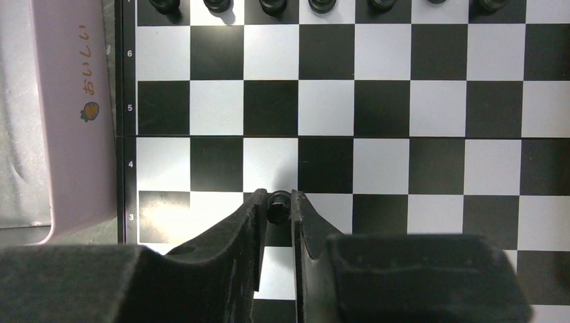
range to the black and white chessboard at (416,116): 16.5 centimeters
